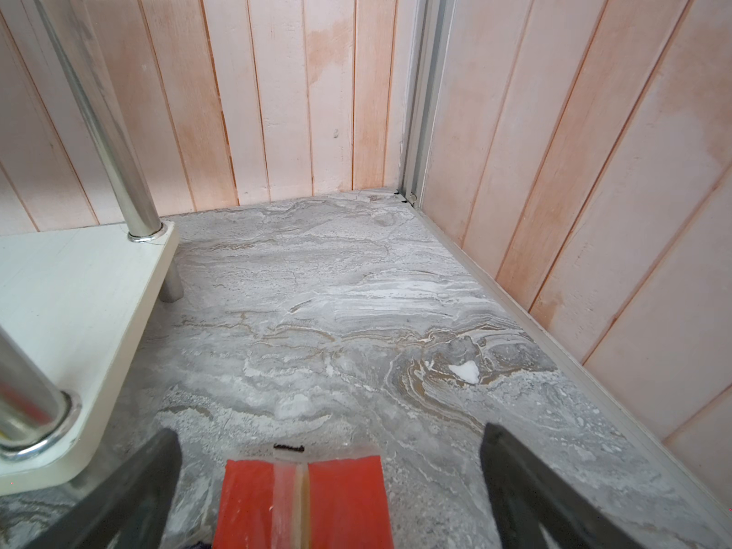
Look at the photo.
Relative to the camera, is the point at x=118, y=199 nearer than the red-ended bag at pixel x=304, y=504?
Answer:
No
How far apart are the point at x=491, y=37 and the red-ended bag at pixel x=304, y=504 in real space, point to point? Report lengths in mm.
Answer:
Roughly 394mm
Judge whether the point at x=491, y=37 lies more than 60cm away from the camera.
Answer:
No
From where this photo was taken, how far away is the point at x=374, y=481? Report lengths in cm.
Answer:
Roughly 16.6cm
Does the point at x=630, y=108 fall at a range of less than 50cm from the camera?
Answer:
Yes
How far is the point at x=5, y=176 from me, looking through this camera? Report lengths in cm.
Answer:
Roughly 33.5cm
